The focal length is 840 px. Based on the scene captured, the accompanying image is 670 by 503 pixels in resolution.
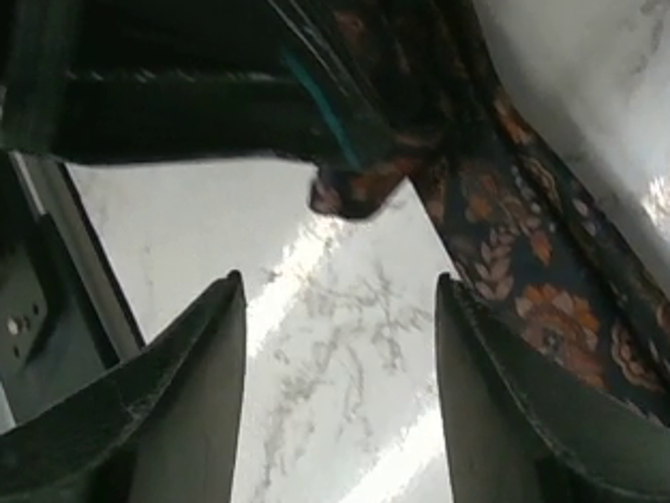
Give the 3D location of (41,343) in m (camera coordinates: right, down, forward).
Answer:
(-0.154, 0.048, 0.448)

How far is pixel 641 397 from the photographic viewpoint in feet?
0.615

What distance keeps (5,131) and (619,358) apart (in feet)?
0.457

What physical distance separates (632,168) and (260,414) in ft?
0.579

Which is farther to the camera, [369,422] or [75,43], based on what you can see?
[369,422]

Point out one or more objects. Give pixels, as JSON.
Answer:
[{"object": "tie", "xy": [527, 245]}]

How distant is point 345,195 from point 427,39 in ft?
0.156

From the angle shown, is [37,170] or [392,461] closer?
[392,461]

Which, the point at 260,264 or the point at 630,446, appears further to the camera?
the point at 260,264

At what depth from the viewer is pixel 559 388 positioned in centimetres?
9.5

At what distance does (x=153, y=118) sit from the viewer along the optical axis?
0.180m

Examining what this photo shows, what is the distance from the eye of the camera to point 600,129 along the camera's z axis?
0.197 m

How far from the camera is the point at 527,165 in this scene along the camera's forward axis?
20.2 centimetres

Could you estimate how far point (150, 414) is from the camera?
0.295 feet

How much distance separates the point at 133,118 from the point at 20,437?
4.14 inches

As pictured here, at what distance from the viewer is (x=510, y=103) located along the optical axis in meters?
0.207

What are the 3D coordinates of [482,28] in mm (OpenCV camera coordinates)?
(40, -60, 219)

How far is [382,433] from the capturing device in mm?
268
